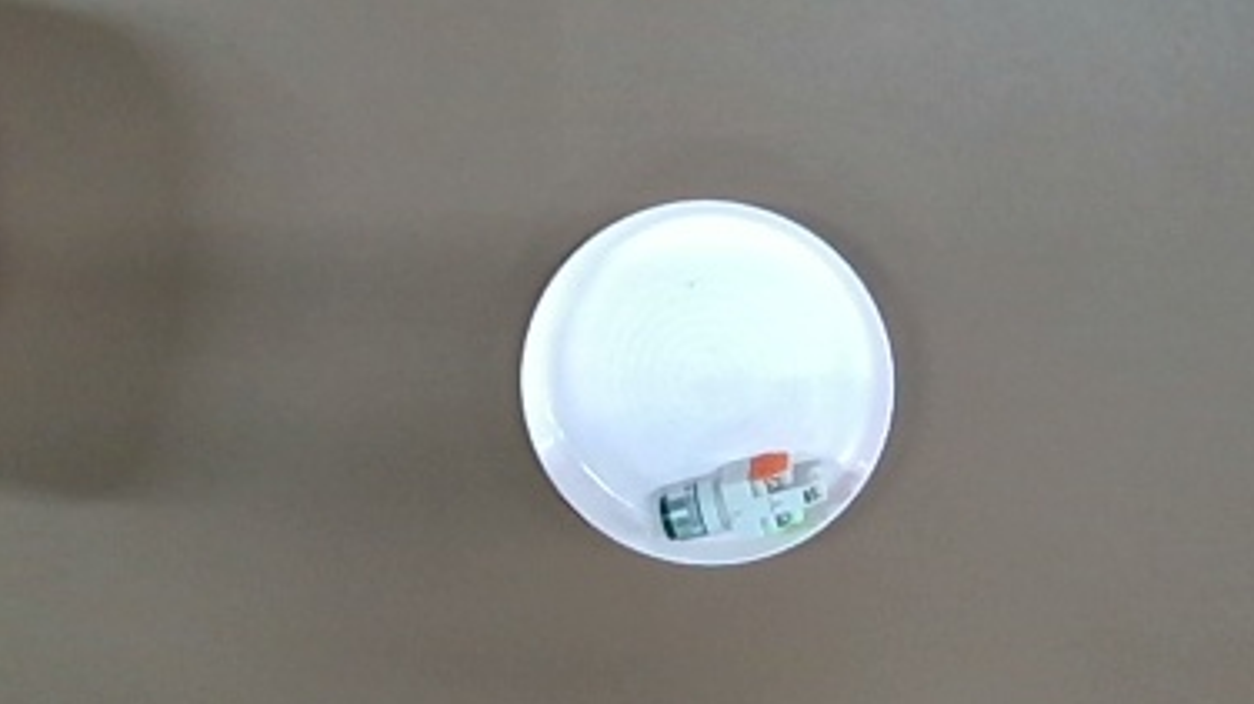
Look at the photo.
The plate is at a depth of 65.0 cm.
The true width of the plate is 18.4 cm.
